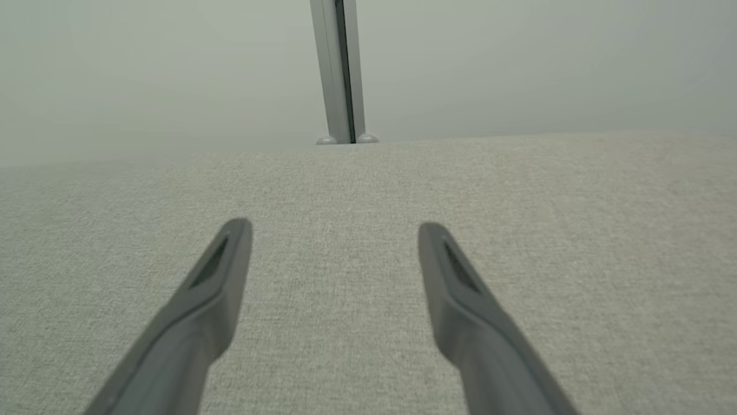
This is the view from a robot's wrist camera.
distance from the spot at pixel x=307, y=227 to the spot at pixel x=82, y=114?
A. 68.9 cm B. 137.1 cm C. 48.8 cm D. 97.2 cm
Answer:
A.
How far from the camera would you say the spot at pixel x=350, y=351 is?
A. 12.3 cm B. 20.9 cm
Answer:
B.
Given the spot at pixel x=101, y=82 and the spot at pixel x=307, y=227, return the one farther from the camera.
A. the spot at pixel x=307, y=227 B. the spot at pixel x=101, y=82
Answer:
B.
